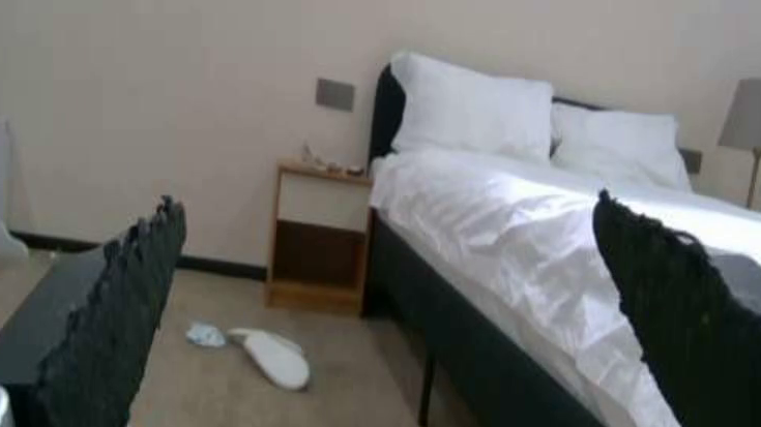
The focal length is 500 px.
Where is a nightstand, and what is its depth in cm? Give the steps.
Location: (321, 218)
Edges: (272, 233), (367, 242)
Size in pixels = sqrt((367 - 272)**2 + (242 - 233)**2) = 95 px
Real size ~ 39.7 cm
Depth = focal length * real size / size in pixels = 500 * 39.7 / 95 = 208.9 cm
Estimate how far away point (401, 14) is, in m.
2.260
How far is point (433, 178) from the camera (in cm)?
145.2
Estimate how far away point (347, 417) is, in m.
1.391
